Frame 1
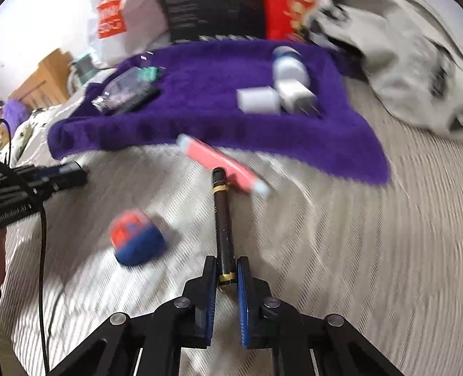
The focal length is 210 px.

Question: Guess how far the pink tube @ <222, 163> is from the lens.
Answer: ~15.4 cm.

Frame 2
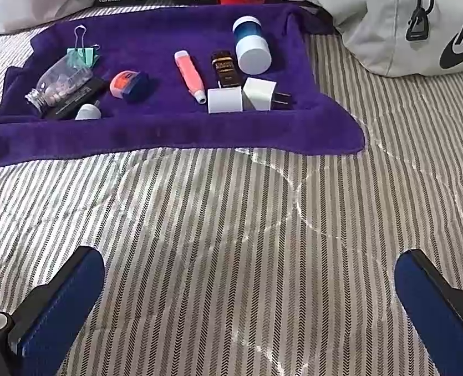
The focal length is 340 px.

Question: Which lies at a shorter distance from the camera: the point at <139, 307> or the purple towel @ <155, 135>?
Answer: The point at <139, 307>.

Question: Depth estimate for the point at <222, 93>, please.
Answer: ~30.0 cm.

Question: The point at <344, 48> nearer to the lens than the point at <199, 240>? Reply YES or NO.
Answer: NO.

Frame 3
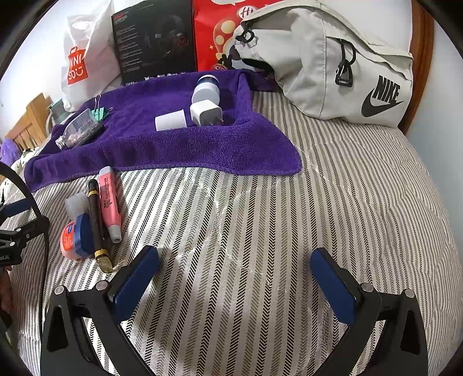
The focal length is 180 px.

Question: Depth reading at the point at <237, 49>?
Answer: ~22.5 cm.

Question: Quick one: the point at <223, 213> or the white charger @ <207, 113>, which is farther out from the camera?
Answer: The white charger @ <207, 113>.

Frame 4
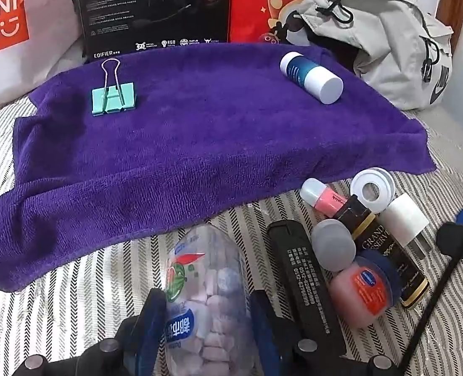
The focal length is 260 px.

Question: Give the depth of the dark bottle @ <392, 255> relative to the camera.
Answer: ~12.7 cm.

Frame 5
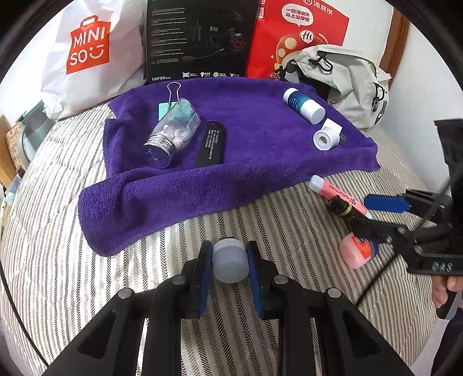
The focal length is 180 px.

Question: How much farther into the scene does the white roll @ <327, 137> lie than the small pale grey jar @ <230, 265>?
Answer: ~9.0 cm.

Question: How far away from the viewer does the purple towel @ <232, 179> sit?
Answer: ~12.8 cm.

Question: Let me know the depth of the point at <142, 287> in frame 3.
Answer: ~7.8 cm.

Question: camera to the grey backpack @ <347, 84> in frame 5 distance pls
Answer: ~23.9 cm.

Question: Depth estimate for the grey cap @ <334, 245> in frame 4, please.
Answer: ~12.6 cm.

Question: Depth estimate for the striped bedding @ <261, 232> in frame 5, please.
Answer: ~14.0 cm.

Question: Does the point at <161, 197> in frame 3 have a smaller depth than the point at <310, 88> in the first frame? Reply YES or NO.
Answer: YES.

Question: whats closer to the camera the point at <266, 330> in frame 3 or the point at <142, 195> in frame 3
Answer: The point at <266, 330> in frame 3.

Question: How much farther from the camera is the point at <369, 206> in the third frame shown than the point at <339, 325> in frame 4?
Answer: 2.9 cm.

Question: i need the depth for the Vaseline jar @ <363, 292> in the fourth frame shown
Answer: ~10.9 cm.

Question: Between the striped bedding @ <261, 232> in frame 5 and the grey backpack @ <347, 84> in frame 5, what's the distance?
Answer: ~34.9 cm.

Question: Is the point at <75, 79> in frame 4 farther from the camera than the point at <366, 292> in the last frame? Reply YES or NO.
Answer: YES.

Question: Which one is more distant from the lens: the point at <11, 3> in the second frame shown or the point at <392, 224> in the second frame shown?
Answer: The point at <11, 3> in the second frame shown.

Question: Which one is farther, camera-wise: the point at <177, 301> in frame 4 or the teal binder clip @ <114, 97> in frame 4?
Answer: The teal binder clip @ <114, 97> in frame 4.

